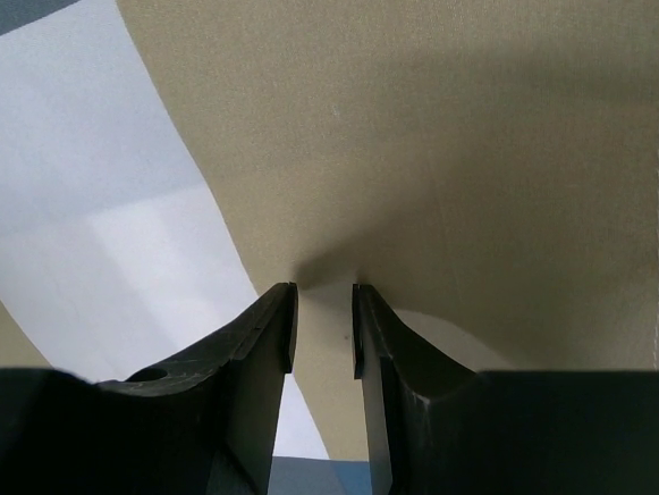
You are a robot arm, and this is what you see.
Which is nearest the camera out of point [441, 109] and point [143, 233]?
Point [441, 109]

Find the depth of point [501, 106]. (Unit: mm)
108 millimeters

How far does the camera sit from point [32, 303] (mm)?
201 millimeters

